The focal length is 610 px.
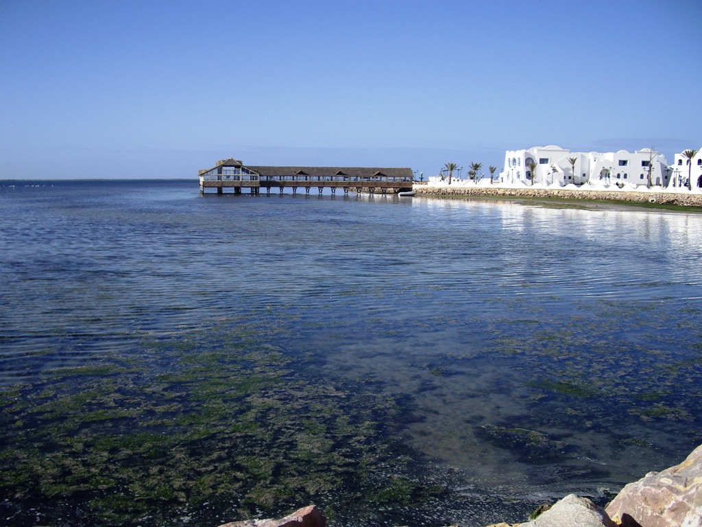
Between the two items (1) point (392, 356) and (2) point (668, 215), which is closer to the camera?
(1) point (392, 356)

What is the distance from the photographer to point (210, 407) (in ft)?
26.3

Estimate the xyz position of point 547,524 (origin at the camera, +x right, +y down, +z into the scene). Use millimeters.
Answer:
(1301, 1728, 4070)

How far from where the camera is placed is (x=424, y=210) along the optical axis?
61812 millimetres

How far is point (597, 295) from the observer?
50.9ft

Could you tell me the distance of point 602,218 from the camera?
47000mm

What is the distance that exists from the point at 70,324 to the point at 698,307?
13650mm

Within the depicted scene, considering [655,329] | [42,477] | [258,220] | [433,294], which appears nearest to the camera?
[42,477]

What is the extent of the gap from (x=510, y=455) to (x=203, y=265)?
15.0 meters

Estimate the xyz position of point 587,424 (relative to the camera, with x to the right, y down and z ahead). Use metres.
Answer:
(2.94, 2.00, 7.65)

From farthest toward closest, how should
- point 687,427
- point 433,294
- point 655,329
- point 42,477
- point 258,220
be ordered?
point 258,220 → point 433,294 → point 655,329 → point 687,427 → point 42,477

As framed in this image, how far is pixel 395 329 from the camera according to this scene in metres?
12.0

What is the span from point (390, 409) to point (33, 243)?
81.4 feet

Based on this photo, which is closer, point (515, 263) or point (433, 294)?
point (433, 294)

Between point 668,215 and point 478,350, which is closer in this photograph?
point 478,350

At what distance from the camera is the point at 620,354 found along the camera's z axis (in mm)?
10500

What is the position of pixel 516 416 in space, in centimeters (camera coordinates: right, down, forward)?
(212, 195, 787)

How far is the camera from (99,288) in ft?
52.3

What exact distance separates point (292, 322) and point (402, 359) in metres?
3.07

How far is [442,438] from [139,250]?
19919mm

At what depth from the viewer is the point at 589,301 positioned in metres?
14.7

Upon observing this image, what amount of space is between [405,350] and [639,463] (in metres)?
4.51

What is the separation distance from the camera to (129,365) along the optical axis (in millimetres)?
9633
